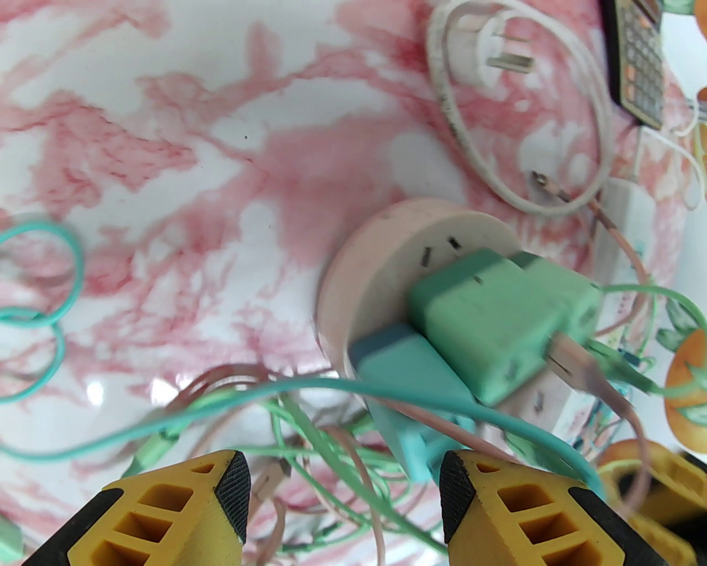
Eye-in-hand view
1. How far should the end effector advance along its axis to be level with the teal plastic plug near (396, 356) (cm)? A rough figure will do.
3
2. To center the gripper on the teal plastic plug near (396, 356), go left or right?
right
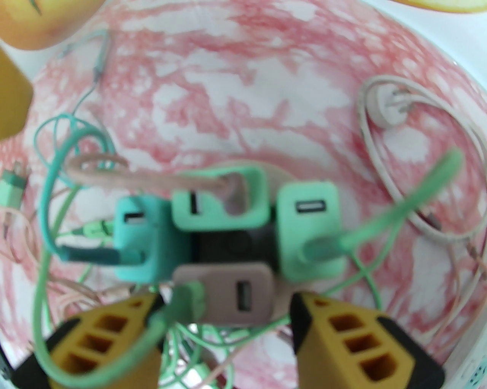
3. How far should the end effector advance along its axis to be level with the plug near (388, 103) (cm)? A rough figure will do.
11
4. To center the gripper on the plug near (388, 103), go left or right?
right
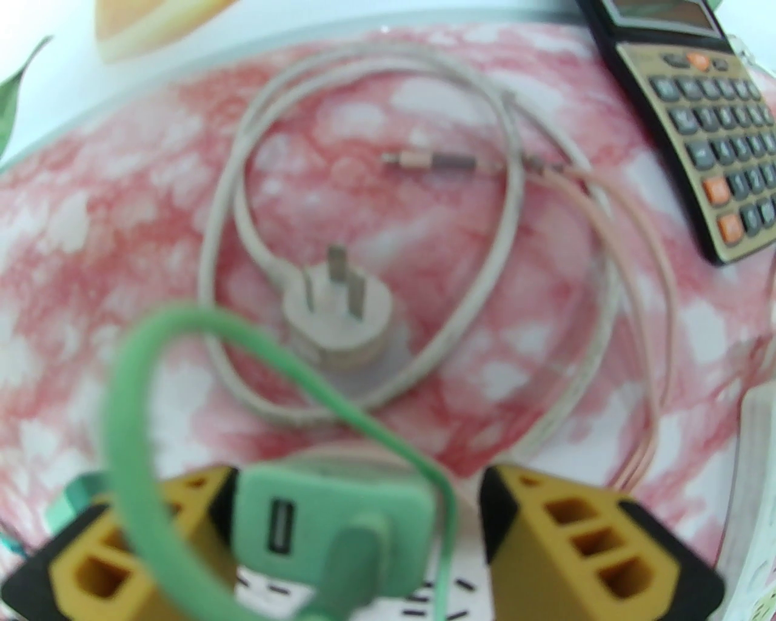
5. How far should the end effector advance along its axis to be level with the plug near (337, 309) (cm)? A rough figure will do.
5
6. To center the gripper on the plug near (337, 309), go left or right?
left
